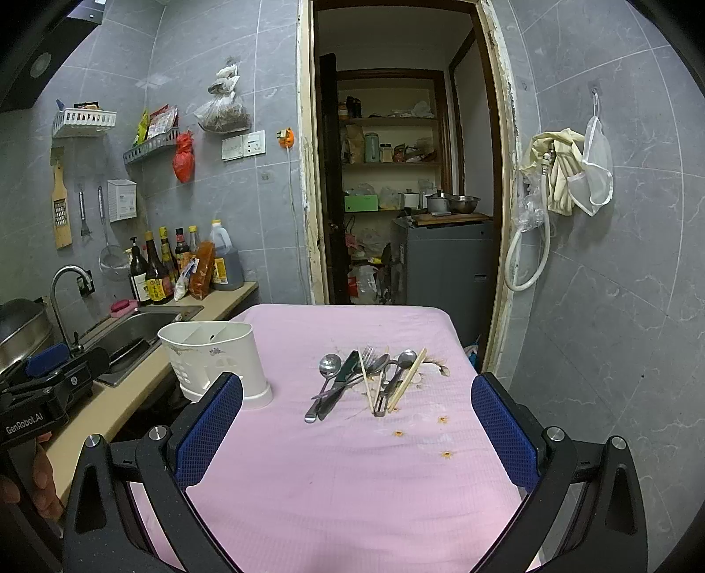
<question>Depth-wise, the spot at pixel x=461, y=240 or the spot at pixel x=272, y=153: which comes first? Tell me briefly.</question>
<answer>Closer: the spot at pixel x=272, y=153</answer>
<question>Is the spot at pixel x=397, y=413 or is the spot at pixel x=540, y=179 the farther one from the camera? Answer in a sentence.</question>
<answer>The spot at pixel x=540, y=179 is deeper.</answer>
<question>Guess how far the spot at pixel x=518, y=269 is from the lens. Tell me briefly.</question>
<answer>Around 87.1 centimetres.</answer>
